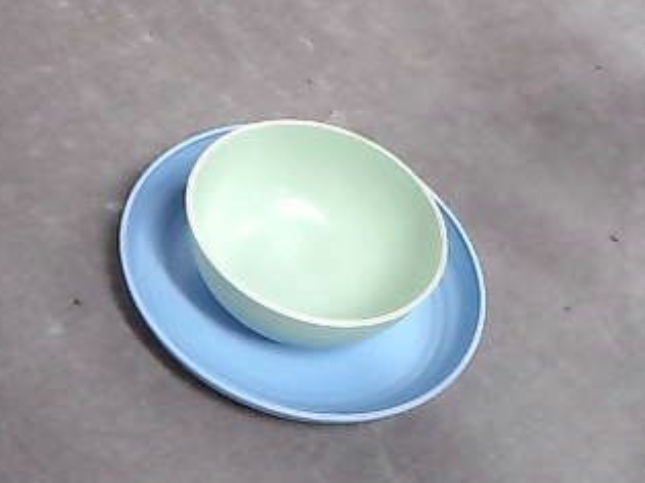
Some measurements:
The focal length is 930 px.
Prompt: Looking at the picture, what's the actual width of the green bowl near (318, 232)? I need it in inches.
Response: 5.2 in.

Prompt: From this vantage point, how far off is the green bowl near (318, 232)? I need it in inches.
Response: 20.4 in.

Prompt: How far into the scene is the blue plate near (385, 375), counting from the camera? I need it in inches.
Response: 18.6 in.

